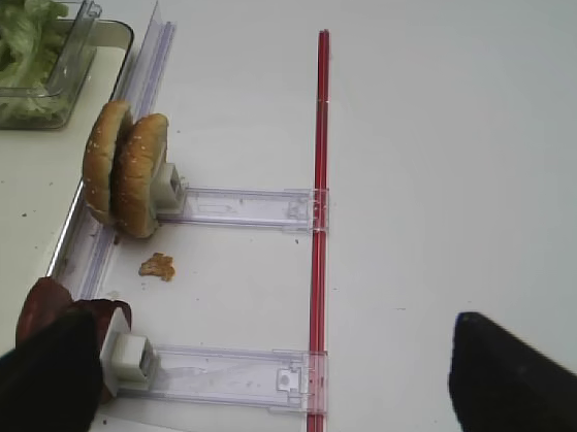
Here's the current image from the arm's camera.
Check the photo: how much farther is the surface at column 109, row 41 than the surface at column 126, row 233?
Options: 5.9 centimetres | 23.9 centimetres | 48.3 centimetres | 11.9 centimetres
11.9 centimetres
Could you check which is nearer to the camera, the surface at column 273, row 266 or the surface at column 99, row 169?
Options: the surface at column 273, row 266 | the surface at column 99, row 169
the surface at column 99, row 169
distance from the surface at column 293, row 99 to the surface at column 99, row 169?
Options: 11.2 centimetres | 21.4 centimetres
21.4 centimetres
